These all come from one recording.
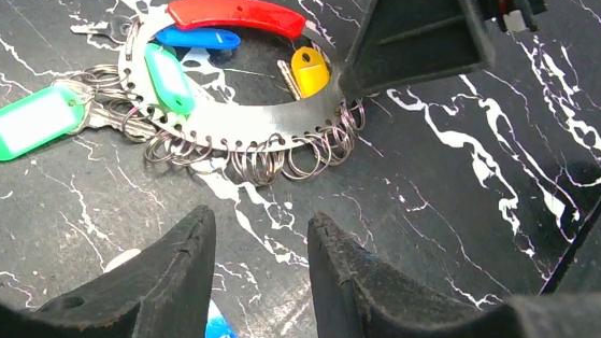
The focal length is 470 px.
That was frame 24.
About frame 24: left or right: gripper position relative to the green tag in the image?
right
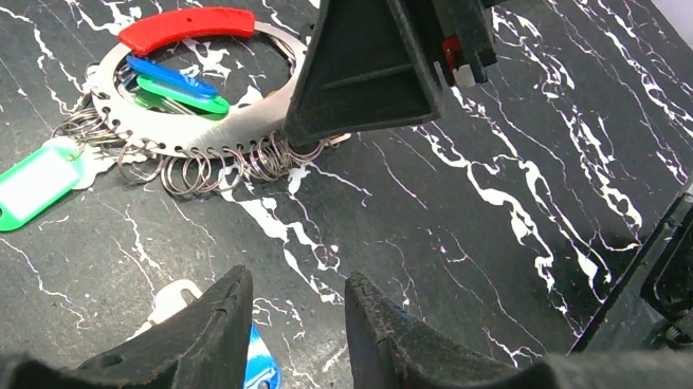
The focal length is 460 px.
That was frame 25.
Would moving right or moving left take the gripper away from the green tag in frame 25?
right
